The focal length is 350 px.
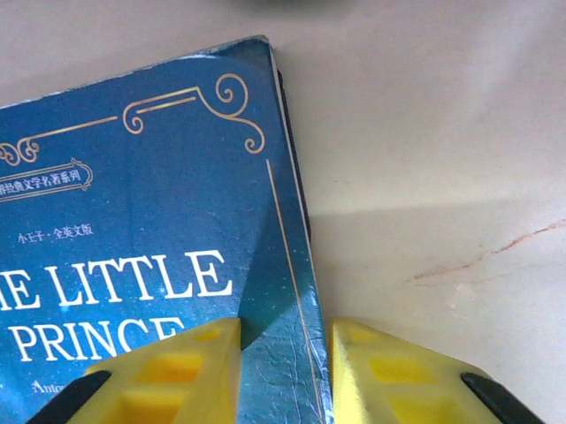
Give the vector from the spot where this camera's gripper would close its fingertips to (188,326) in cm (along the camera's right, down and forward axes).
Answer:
(-2.7, -0.2, 0.3)

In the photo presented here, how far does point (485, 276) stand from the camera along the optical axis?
3.36 inches

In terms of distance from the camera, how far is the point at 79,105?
0.085m

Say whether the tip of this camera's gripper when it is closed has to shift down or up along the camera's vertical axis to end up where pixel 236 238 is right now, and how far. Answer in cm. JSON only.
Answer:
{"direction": "up", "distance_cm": 2.7}

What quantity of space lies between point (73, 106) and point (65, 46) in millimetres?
20

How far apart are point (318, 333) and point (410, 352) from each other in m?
0.025

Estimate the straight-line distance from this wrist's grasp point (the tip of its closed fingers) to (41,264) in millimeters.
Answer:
75

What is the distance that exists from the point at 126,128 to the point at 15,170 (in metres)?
0.039

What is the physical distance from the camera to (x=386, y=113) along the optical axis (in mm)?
80

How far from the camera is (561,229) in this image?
79 mm

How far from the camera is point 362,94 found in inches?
3.17

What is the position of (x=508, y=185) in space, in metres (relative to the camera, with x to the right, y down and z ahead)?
(0.052, -0.006, 0.079)

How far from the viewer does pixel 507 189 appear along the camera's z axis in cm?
7.9

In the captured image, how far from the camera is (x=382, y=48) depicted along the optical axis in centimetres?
7.7

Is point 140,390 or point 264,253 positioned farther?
point 264,253

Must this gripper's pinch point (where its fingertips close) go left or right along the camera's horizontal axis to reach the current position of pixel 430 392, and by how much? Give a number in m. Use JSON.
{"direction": "right", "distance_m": 0.024}

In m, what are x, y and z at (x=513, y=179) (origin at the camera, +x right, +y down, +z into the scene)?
(0.053, -0.007, 0.079)

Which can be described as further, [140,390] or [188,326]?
[188,326]

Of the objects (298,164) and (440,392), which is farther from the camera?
(298,164)

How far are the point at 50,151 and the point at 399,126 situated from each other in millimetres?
89

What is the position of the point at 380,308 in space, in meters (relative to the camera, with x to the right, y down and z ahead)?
(0.027, 0.026, 0.093)

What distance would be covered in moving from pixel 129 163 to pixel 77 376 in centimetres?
7.5

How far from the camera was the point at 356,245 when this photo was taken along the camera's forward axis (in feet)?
0.295

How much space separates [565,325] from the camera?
85 millimetres
